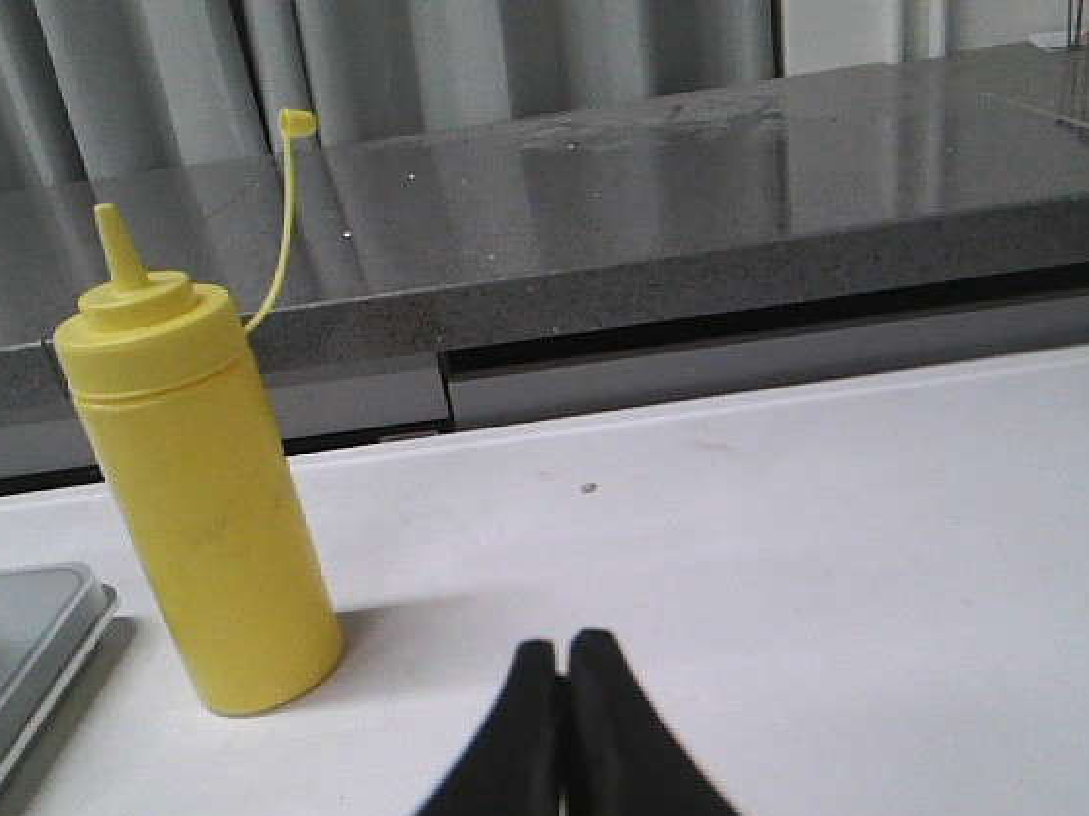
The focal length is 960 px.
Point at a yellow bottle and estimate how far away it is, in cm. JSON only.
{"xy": [170, 400], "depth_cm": 32.5}
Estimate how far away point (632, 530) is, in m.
0.480
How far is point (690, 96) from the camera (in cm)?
105.9
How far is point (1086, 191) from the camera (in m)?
0.540
